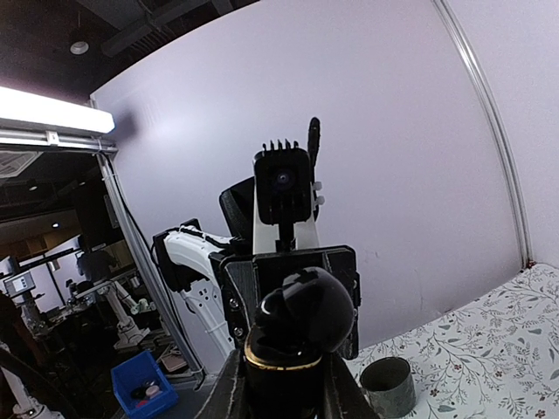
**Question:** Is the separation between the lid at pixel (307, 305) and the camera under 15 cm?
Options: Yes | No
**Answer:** Yes

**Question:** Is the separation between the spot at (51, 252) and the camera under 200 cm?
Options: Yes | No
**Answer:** No

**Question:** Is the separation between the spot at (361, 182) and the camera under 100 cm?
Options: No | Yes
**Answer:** Yes

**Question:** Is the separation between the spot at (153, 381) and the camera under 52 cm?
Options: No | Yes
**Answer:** No

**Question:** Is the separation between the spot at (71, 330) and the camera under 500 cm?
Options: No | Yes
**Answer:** Yes

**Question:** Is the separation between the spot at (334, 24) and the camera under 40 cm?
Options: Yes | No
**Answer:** No

